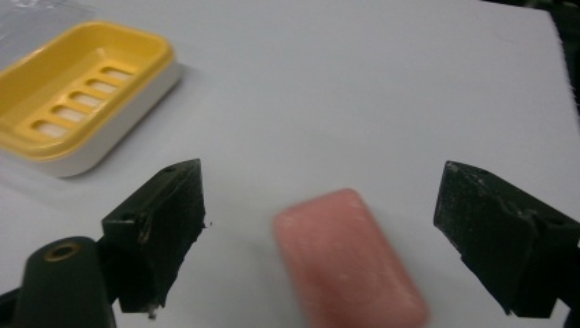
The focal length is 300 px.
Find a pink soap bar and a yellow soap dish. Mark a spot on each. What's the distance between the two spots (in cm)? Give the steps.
Pink soap bar: at (350, 279), depth ≈ 14.0 cm
Yellow soap dish: at (81, 89), depth ≈ 23.7 cm
Difference in the image plane ≈ 22.7 cm
Depth difference = 23.7 - 14.0 = 9.7 cm
Total distance = √(difference in the image plane² + depth difference²) = √(22.7² + 9.7²) = 24.7 cm
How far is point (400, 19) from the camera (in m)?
0.338
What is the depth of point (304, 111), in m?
0.247
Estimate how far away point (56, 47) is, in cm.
23.4
